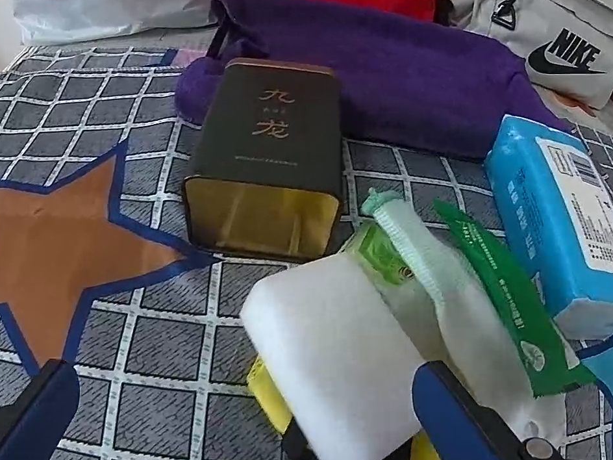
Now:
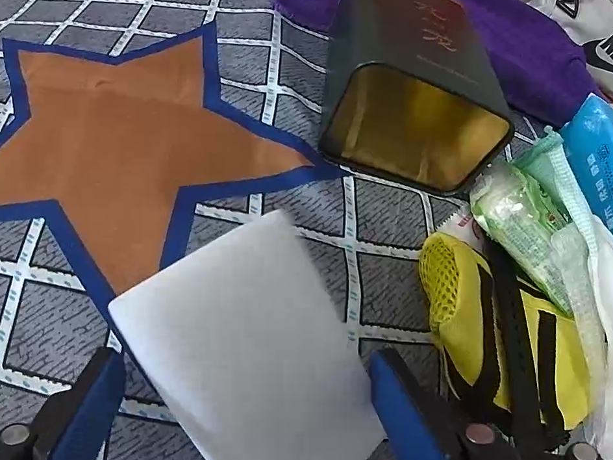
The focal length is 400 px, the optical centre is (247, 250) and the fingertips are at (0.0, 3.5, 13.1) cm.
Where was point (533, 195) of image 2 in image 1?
[375, 256]
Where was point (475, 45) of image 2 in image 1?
[322, 119]
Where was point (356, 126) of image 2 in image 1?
[230, 218]
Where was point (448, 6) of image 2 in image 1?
[312, 81]
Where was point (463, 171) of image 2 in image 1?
[325, 241]
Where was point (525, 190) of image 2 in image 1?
[367, 252]
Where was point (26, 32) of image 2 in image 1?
out of view
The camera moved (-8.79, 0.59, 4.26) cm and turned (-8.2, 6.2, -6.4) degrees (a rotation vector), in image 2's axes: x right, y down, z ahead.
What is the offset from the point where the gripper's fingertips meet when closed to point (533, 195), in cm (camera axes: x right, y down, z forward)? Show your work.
In image 1: (375, 256)
Lens distortion: too large to triangulate
Estimated depth ≈ 14.4 cm
Right of the camera ≈ 12.8 cm
Down from the camera ≈ -2.4 cm
From the fingertips = (right, down, depth) - fingertips = (12.8, -2.4, 14.4) - (0.0, 3.5, 13.1) = (12.8, -5.9, 1.3) cm
Would the fingertips close on that exact spot? no
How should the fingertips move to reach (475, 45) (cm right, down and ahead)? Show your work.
In image 1: (322, 119)
Lens distortion: too large to triangulate
Estimated depth ≈ 16.1 cm
Right of the camera ≈ 11.7 cm
Down from the camera ≈ -10.5 cm
From the fingertips = (right, down, depth) - fingertips = (11.7, -10.5, 16.1) - (0.0, 3.5, 13.1) = (11.7, -14.0, 3.0) cm
Would the fingertips close on that exact spot? no
